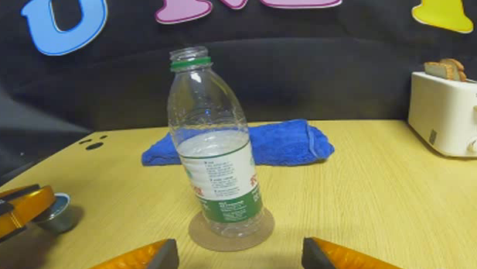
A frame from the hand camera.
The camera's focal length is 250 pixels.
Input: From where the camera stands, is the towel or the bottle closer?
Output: bottle
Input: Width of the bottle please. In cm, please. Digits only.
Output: 6.5
